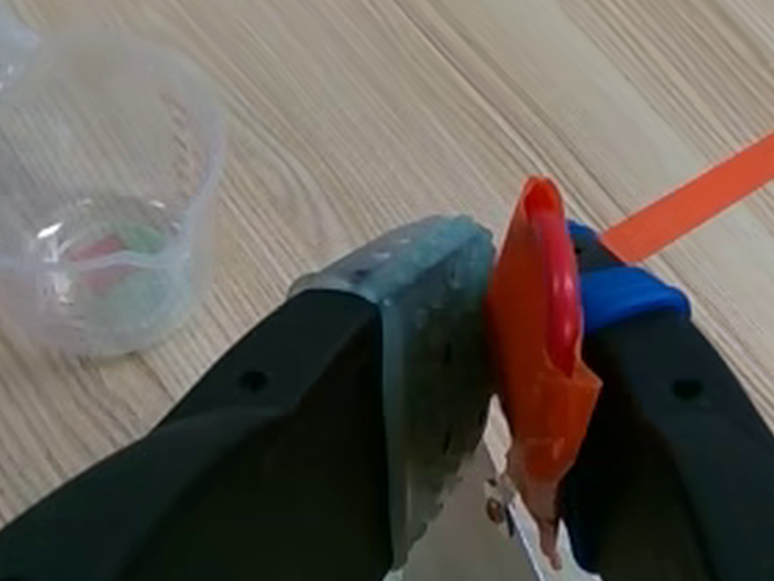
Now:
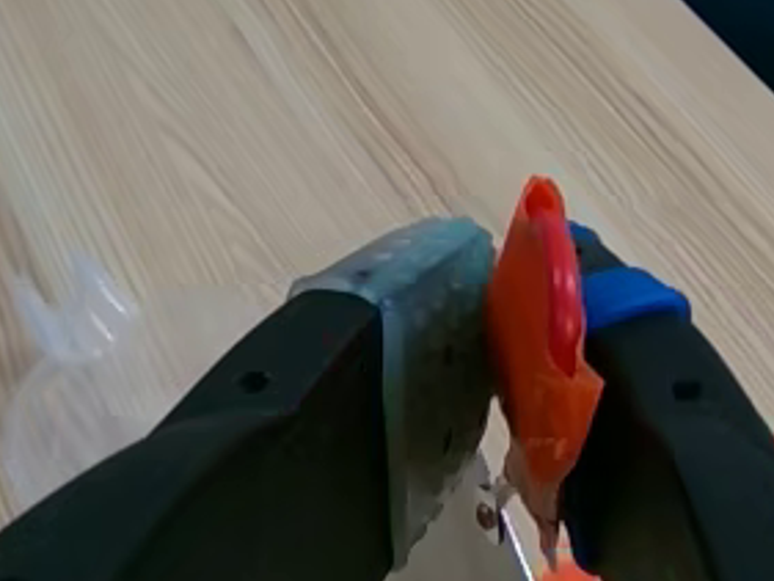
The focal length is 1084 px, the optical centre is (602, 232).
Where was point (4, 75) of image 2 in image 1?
out of view
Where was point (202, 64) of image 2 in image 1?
out of view
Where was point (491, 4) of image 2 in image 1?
out of view
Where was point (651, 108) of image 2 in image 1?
out of view
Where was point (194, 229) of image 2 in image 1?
out of view
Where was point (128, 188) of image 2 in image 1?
out of view
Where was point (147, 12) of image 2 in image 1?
out of view
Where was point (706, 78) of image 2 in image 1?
out of view
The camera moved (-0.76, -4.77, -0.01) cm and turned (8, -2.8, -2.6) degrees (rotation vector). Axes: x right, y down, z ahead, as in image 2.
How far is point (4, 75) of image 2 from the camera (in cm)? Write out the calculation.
Same point in image 1: out of view, so can't triangulate
Depth by eye ~ 53.0 cm
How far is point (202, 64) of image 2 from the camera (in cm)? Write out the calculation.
Same point in image 1: out of view, so can't triangulate
Depth by eye ~ 56.1 cm
